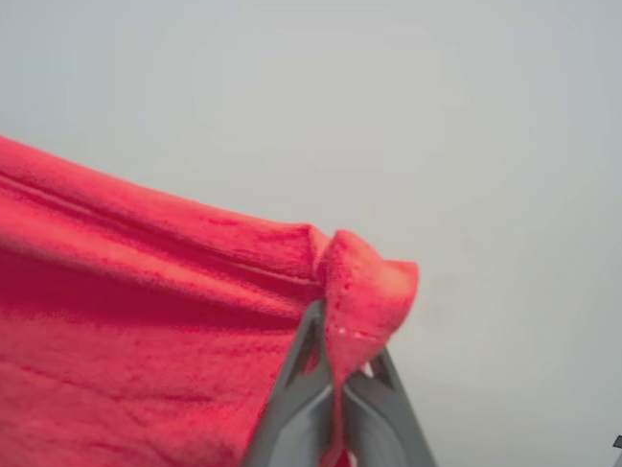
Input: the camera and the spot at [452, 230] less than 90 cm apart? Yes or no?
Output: Yes
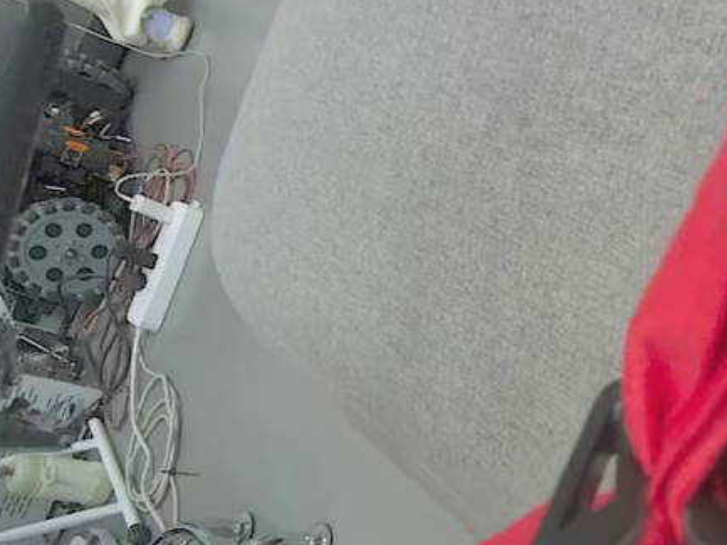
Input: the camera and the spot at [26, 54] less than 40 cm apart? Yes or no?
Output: Yes
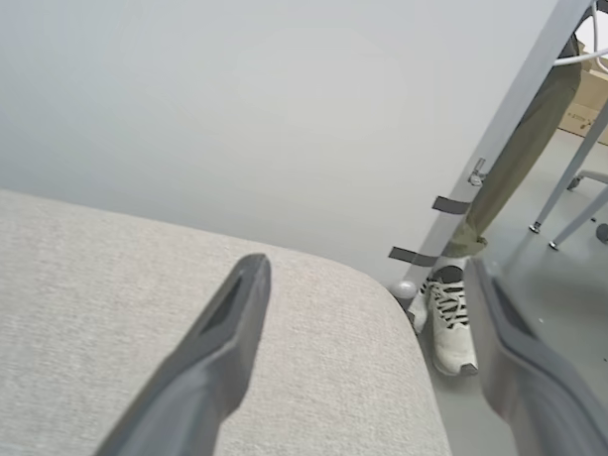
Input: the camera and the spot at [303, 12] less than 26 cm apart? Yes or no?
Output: No
